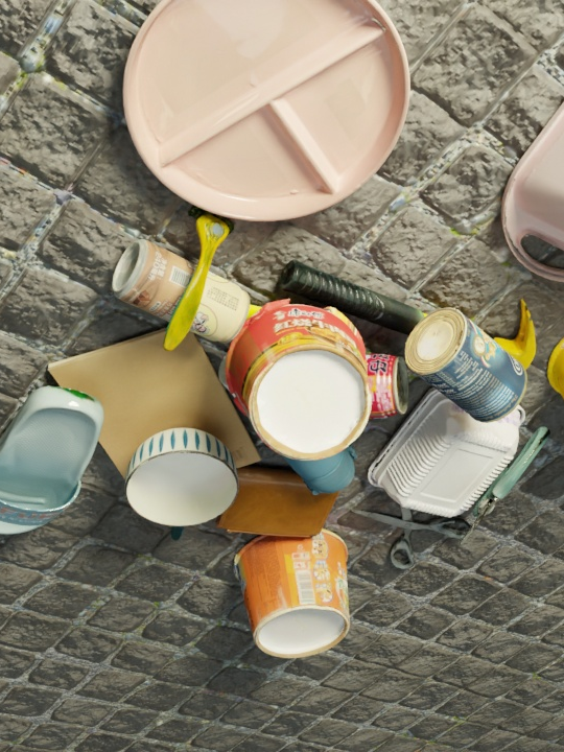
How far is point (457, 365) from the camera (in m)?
0.915
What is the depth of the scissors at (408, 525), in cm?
123.8
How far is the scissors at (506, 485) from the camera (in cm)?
112.9
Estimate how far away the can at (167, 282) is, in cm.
88.0
